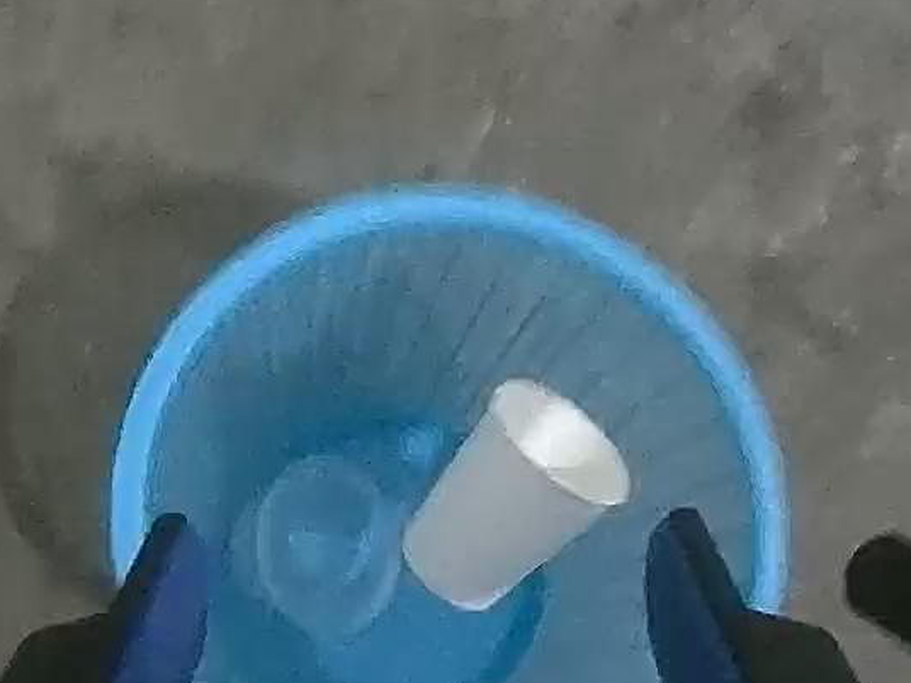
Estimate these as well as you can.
Question: Measured from the camera, what are the coordinates of the white paper cup along x right, y down, z forward? Please use millimetres.
Answer: 40, 73, 394

